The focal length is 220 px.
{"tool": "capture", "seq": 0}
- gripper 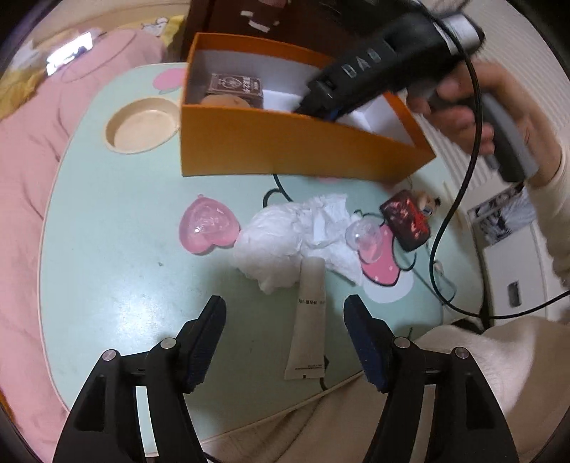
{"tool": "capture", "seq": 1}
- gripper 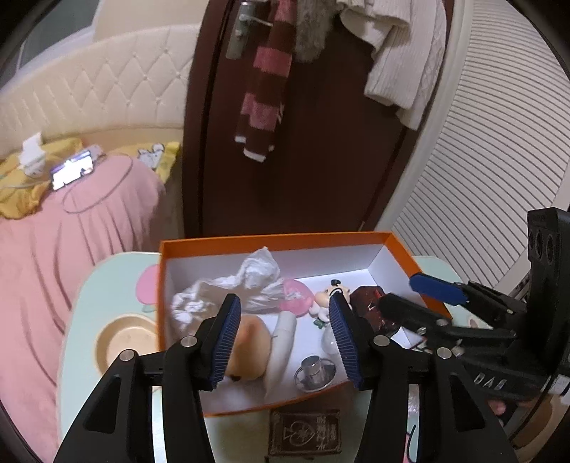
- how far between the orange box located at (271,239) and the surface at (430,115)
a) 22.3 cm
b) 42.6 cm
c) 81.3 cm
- c) 81.3 cm
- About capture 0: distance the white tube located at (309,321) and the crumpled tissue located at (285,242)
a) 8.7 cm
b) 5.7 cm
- b) 5.7 cm
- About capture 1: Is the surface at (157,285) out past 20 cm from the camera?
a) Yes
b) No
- b) No
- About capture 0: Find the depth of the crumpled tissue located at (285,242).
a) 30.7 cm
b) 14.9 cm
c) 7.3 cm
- b) 14.9 cm
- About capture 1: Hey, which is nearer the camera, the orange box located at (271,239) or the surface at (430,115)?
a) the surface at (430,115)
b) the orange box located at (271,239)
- b) the orange box located at (271,239)
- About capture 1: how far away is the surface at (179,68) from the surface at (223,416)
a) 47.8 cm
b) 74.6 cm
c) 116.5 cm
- b) 74.6 cm
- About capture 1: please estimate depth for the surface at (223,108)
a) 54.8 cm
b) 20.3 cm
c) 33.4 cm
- a) 54.8 cm
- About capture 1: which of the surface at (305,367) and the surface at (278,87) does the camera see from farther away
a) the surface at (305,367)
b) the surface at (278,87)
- b) the surface at (278,87)
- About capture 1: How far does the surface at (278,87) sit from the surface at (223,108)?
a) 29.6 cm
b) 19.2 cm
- b) 19.2 cm
